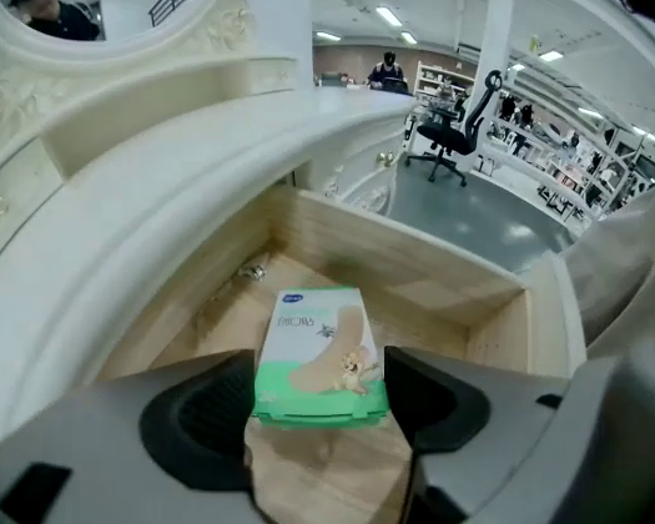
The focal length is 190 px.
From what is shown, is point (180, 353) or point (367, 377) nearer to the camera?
point (367, 377)

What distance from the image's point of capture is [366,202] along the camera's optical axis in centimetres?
36.9

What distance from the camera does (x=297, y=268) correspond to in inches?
8.84

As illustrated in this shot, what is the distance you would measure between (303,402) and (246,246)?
17.6cm

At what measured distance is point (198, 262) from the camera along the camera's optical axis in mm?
160

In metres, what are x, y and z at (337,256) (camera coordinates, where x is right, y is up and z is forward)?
(0.011, 0.006, 0.210)

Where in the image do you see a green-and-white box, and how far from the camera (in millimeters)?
(320,361), 99 millimeters

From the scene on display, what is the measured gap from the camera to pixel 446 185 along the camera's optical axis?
1.66 metres

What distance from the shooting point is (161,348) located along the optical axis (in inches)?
5.87

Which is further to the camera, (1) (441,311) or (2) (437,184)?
(2) (437,184)

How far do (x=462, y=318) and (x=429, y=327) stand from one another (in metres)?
0.04

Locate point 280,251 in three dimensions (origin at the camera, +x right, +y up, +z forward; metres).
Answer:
(-0.061, 0.014, 0.240)

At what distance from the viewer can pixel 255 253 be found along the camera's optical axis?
228 millimetres

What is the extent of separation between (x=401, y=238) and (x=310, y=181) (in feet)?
0.37

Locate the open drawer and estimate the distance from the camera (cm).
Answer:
(423, 258), 16.4 cm

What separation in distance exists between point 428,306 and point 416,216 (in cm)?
133.9

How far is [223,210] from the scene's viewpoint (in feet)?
0.28

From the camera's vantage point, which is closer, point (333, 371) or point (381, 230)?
point (333, 371)

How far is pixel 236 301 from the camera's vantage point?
0.20 meters
